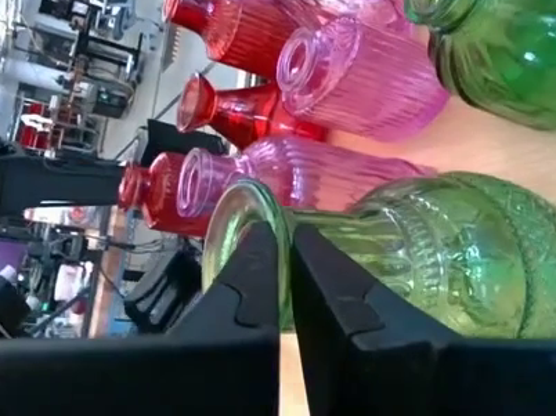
(1) To tow the ribbed red vase at 244,29 farther from the pink vase at 357,82, which way should the robot drag it, left or right?
Solution: left
(2) If a depth map placed the pink vase at 357,82 at the distance where the green vase at 551,40 really is, would the mapped distance for the pink vase at 357,82 be too high or too low?
Solution: too low
(3) A point further along the ray from the pink vase at 357,82 past the green vase at 551,40 lies on which side of the green vase at 551,40, right or left?
Solution: right
(4) When the ribbed red vase at 244,29 and the green vase at 551,40 are slid together sideways, which edge of the green vase at 551,40 makes contact, left or right?
Solution: left
(5) If a sensor reports each object's distance from the lens in meters, which reading would be higher, the ribbed red vase at 244,29 or the green vase at 551,40?
Solution: the ribbed red vase
